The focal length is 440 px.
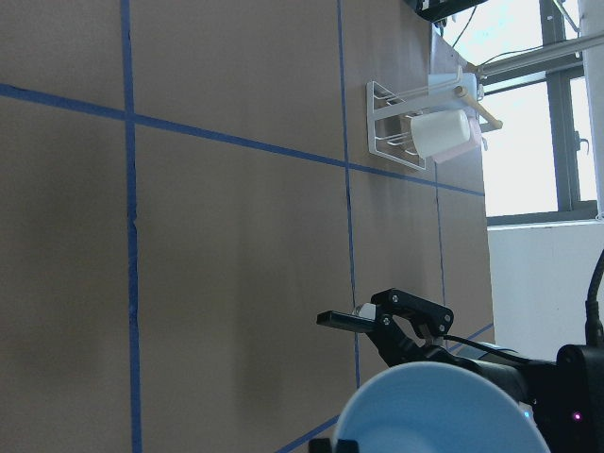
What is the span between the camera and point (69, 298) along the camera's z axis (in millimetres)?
369

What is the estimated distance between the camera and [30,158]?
1.157 ft

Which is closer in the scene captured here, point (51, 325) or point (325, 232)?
point (51, 325)

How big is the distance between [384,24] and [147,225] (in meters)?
0.688

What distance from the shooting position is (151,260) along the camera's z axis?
0.433 m

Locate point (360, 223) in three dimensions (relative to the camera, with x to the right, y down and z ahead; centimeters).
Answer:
(10.1, -1.0, 75.9)

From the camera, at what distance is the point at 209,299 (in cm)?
48.6

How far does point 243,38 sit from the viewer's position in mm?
558

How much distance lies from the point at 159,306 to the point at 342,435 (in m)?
0.294

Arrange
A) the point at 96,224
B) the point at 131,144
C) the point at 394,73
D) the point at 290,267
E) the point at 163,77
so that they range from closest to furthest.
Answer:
the point at 96,224, the point at 131,144, the point at 163,77, the point at 290,267, the point at 394,73

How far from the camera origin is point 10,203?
33.9 centimetres

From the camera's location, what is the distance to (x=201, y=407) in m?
0.468

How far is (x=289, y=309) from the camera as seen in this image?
592 mm

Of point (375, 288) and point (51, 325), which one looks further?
point (375, 288)

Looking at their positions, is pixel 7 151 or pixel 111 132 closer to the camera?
pixel 7 151

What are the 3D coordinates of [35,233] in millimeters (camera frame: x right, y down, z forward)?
(-214, 4, 351)

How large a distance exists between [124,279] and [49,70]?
0.628 ft

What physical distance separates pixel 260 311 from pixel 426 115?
44.6 centimetres

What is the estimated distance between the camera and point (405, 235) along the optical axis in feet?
2.928

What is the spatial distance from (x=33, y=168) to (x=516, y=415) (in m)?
0.375

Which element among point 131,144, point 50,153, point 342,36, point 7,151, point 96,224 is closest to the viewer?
point 7,151

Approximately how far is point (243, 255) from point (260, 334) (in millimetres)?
103

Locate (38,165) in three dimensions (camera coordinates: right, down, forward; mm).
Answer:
(-215, -52, 357)
